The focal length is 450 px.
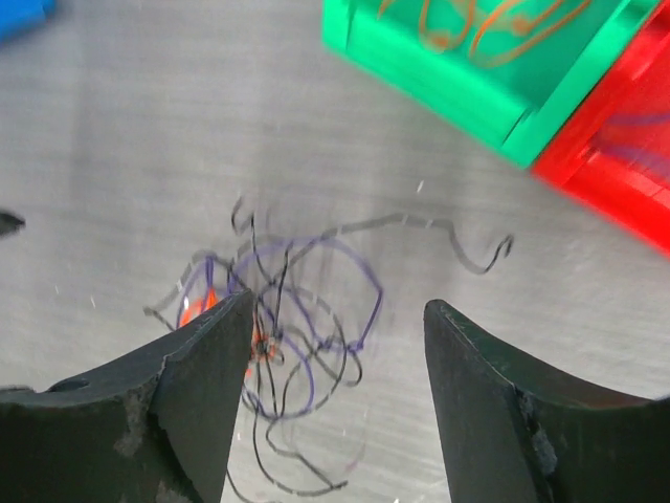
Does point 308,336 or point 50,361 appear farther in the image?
point 50,361

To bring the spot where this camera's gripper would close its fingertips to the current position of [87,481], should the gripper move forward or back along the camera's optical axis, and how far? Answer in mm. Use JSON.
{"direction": "back", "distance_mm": 91}

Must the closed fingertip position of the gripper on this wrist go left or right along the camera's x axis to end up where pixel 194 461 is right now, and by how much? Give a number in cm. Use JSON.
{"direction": "left", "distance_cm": 2.9}

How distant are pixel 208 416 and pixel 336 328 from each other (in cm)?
17.8

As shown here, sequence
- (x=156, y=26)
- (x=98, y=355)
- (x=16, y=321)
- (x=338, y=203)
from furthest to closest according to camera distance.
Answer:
(x=16, y=321) → (x=98, y=355) → (x=156, y=26) → (x=338, y=203)

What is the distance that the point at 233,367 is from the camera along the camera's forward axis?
12.3 cm

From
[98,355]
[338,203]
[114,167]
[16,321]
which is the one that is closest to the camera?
[338,203]

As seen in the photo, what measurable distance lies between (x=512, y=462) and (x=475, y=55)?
0.709ft

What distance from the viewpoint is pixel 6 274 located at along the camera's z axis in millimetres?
359

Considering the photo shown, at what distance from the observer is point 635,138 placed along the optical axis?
21.4cm

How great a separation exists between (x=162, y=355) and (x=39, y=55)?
0.33m

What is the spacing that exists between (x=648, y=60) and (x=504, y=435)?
0.14 m

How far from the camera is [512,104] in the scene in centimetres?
19.0

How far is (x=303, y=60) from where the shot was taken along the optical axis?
265 mm

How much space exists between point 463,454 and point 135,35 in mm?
317

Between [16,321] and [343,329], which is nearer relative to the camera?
[343,329]

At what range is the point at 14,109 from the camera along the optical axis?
33.7cm

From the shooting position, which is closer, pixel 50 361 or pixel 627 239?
pixel 627 239

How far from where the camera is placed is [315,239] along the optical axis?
27.5 centimetres

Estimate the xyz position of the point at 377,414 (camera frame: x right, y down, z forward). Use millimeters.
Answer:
(26, 99, 275)

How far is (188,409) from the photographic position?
0.09m

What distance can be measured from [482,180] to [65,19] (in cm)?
30.1

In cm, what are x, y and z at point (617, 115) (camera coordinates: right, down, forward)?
(13.7, -6.6, 21.5)

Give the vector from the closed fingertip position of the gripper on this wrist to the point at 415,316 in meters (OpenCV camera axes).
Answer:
(0.046, 0.020, 0.112)

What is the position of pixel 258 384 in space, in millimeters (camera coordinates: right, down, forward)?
(-51, 87, 298)

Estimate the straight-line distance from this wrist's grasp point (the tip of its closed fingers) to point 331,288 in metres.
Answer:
0.13

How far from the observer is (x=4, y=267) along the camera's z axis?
0.36 metres
